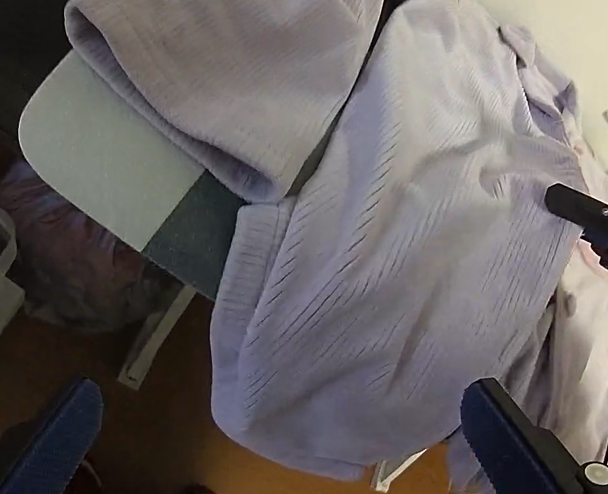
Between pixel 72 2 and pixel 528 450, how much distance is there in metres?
0.214

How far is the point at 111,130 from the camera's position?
0.162 metres

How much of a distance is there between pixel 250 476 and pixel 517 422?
3.062 feet

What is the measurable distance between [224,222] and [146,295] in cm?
68.9

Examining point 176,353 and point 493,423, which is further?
point 176,353

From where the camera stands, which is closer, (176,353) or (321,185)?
(321,185)

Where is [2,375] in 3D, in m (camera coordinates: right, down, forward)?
(-0.558, 0.243, 0.638)

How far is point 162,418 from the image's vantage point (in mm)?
803

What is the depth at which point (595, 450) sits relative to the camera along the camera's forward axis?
0.317 meters

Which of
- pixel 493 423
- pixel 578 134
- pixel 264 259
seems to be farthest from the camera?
pixel 578 134

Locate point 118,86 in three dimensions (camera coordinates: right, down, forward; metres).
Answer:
(-0.078, -0.068, 0.162)

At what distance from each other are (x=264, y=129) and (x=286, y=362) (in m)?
0.104

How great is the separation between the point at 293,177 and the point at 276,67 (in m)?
0.063

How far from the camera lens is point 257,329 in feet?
0.579

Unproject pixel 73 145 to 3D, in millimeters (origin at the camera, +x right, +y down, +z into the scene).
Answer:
(-92, -41, 152)

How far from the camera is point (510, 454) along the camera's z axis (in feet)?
0.264

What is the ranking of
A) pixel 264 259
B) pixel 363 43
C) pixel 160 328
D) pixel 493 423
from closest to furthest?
pixel 493 423
pixel 264 259
pixel 363 43
pixel 160 328

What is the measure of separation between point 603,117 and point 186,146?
744 millimetres

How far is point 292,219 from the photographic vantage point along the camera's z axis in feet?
0.602

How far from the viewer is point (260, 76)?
200 mm

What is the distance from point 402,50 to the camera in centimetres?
26.0

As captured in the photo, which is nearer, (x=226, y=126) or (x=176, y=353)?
(x=226, y=126)

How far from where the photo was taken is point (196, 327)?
2.954ft
